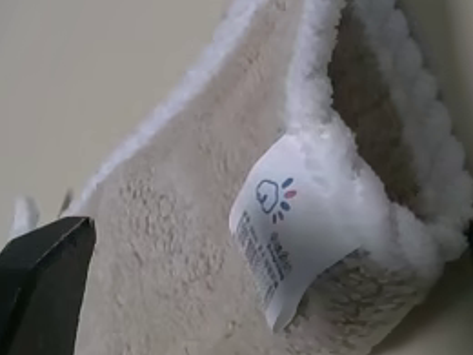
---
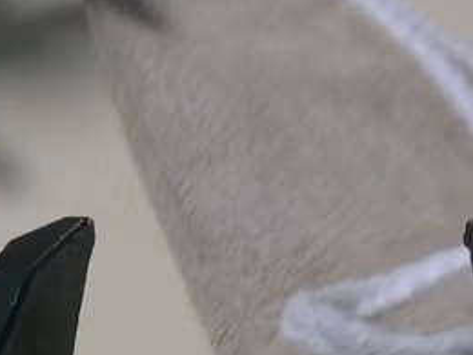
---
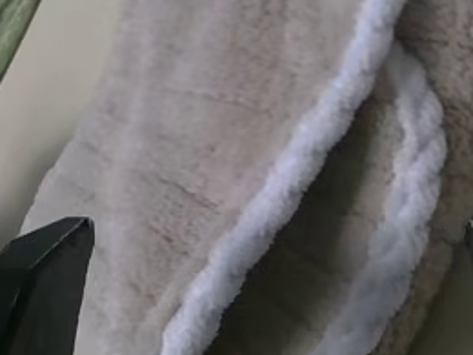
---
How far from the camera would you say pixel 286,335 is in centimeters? 15.0
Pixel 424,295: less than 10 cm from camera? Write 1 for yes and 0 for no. 0
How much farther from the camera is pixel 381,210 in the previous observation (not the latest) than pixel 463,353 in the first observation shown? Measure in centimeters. 9.3
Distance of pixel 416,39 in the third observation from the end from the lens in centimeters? 15.9
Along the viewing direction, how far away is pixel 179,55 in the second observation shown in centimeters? 26.8
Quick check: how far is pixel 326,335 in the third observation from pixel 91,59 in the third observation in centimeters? 23.8
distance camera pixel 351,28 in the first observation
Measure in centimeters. 15.9
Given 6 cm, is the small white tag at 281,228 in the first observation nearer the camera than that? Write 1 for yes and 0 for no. 0
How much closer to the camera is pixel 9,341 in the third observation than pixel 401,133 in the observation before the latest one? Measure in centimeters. 14.9
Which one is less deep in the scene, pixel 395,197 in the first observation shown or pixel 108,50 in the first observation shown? pixel 395,197 in the first observation shown
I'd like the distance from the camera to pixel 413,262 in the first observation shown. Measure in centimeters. 12.0
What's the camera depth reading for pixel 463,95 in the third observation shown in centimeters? 14.5
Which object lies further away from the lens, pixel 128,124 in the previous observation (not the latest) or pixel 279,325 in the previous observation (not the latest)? pixel 128,124 in the previous observation (not the latest)
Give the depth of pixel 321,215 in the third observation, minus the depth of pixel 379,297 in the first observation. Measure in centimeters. 2.4
